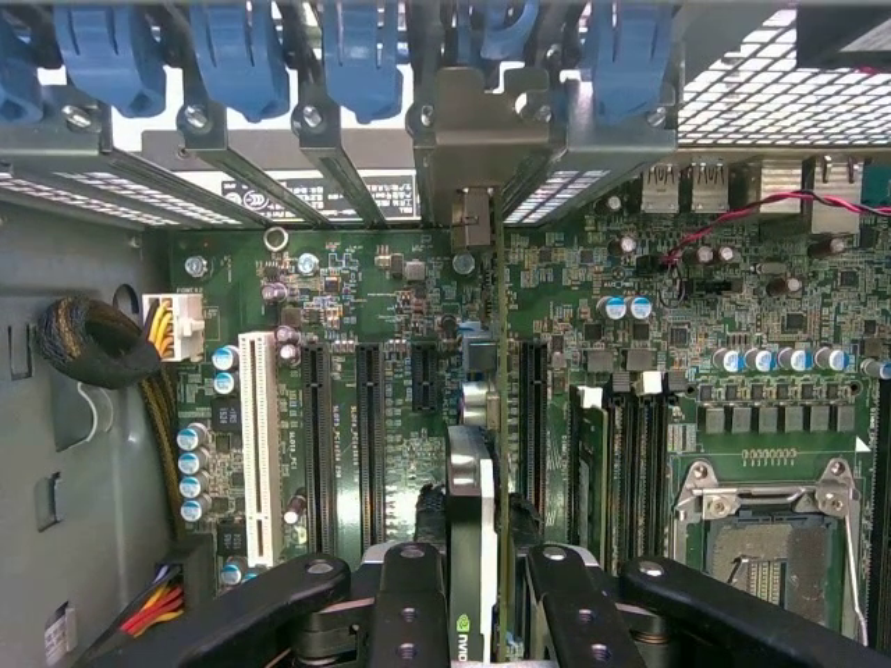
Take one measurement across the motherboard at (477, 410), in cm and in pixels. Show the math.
Actual size ≈ 27.4 cm
Edge pixels: (179, 399), (879, 427)
Size in the image = √((879 - 179)² + (427 - 399)²) = 701 px
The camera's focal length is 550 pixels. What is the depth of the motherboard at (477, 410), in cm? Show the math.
Depth = focal length · actual size / size in the image = 550 · 27.4 / 701 = 21.5 cm
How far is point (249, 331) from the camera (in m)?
0.206
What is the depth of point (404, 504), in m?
0.213
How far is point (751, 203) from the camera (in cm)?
17.8
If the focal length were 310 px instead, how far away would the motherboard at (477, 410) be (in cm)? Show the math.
Depth = focal length · actual size / size in the image = 310 · 27.4 / 701 = 12.1 cm
